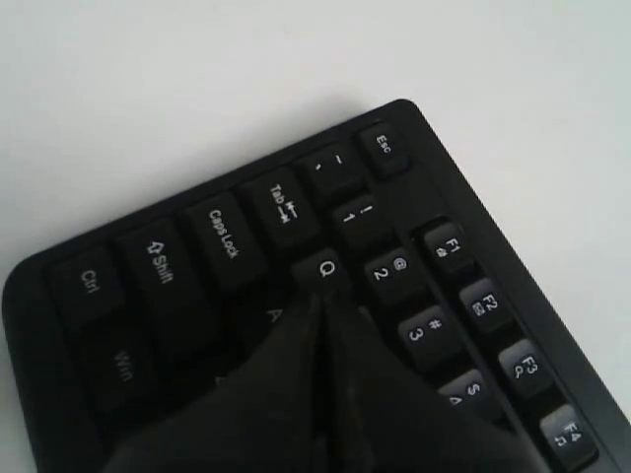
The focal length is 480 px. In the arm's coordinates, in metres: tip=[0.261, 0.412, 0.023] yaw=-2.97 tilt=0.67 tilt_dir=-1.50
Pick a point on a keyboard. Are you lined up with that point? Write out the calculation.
Keyboard: pixel (132, 317)
Spot straight below the gripper: (310, 356)
Error right in the picture ≈ -0.050 m
Error up in the picture ≈ 0.010 m
Picture right, in the arm's axes = (cos(yaw), sin(yaw)) = (cos(-2.97), sin(-2.97)) = (-0.985, -0.171)
Picture up, in the arm's axes = (-sin(yaw), cos(yaw)) = (0.171, -0.985)
Move = error right · picture right + error up · picture up = -0.050 · (-0.985, -0.171) + 0.010 · (0.171, -0.985) = (0.051, -0.001) m
Goal = tip + move = (0.261, 0.412) + (0.051, -0.001) = (0.312, 0.411) m
Length of the move = √(0.051² + (-0.001)²) = 0.051 m
Lined up (within 0.02 m)? 0.051 ≥ 0.02, so no
